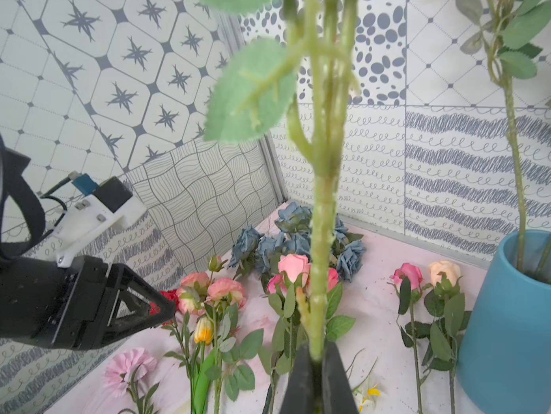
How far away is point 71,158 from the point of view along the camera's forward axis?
0.495 m

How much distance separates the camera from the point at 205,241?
0.707 metres

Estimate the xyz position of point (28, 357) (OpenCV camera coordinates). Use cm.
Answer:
(-41.5, 24.0, 51.7)

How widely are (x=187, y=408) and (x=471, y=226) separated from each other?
1.823 feet

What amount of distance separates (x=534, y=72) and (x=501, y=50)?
33mm

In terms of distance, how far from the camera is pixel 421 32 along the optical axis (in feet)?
1.198

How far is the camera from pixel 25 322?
22.2 centimetres

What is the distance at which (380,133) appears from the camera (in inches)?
19.46

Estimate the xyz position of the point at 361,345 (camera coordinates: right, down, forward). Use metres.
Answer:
(0.138, 0.204, 0.404)

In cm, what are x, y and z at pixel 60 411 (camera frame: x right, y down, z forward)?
(-34.6, 31.2, 48.7)

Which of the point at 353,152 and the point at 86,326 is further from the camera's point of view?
the point at 353,152

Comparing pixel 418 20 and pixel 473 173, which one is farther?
pixel 473 173

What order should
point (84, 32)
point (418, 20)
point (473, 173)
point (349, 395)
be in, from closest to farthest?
1. point (349, 395)
2. point (418, 20)
3. point (473, 173)
4. point (84, 32)

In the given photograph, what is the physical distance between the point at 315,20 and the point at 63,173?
55.6cm

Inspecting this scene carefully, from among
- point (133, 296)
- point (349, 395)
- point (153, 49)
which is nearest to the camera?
point (349, 395)

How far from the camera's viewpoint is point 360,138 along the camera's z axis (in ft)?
1.745

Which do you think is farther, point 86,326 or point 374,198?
point 374,198

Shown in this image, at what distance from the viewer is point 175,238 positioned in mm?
649

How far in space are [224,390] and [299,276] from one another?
197mm

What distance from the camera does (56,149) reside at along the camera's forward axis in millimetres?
479

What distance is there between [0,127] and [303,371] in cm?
55.1

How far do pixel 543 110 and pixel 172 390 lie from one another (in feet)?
2.182

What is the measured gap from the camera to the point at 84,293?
0.763 feet
